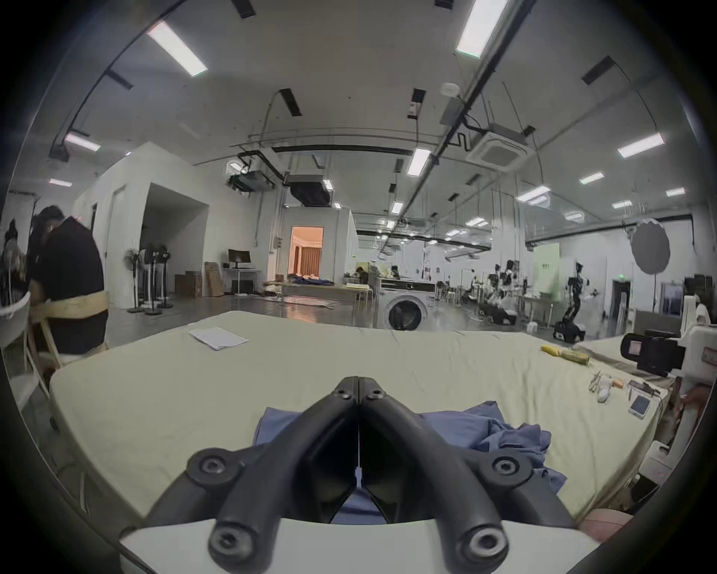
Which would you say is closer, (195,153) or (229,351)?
(229,351)

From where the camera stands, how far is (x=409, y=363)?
0.703 meters

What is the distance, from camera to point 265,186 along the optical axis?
5650 mm

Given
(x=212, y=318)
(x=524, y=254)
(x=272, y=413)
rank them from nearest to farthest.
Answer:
(x=272, y=413)
(x=212, y=318)
(x=524, y=254)

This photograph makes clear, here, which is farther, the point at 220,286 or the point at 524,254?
the point at 524,254

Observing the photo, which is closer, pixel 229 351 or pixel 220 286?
pixel 229 351

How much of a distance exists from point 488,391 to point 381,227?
27.833 feet

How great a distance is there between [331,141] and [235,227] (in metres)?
4.079

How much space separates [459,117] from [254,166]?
18.597ft

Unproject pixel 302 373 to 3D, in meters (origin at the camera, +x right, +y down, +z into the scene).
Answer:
(-0.161, 0.245, 0.555)

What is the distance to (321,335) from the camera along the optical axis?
36.92 inches

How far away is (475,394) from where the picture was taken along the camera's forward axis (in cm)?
48.1

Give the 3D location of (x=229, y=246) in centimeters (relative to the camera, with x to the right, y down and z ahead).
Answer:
(-369.7, -116.6, 522.5)

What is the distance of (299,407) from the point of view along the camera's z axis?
0.399 m

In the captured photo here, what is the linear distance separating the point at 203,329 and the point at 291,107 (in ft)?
20.642

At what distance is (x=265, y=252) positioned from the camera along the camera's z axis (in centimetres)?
620.0

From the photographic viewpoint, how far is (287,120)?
4.776 m

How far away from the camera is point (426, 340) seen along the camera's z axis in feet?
3.295

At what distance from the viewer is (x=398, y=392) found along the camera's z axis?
50.4 cm

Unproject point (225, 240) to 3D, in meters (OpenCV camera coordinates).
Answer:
(-3.721, -1.322, 5.065)

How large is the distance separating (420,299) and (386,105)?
5243 millimetres

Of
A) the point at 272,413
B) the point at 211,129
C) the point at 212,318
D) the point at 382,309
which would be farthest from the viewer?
the point at 211,129

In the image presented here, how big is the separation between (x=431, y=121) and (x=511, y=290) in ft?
16.281
